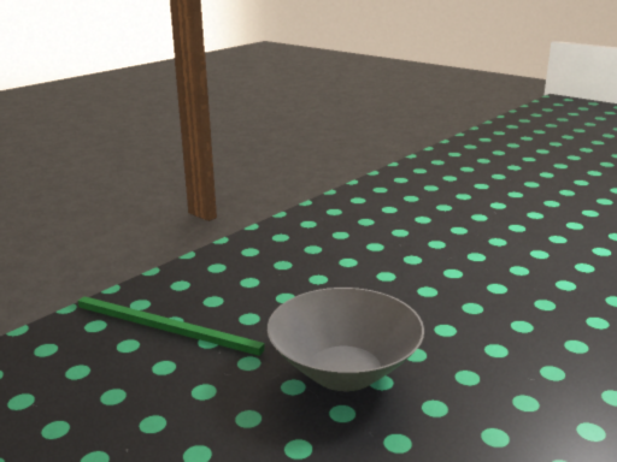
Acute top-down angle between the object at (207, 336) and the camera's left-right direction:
25 deg
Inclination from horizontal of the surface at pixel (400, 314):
56 deg
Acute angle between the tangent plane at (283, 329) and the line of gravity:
37 deg
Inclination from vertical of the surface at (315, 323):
40 deg
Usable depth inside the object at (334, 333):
0.042 m
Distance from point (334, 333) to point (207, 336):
0.118 m
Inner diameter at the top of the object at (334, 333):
0.128 m
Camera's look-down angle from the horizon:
25 deg
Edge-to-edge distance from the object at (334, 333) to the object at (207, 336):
0.032 m
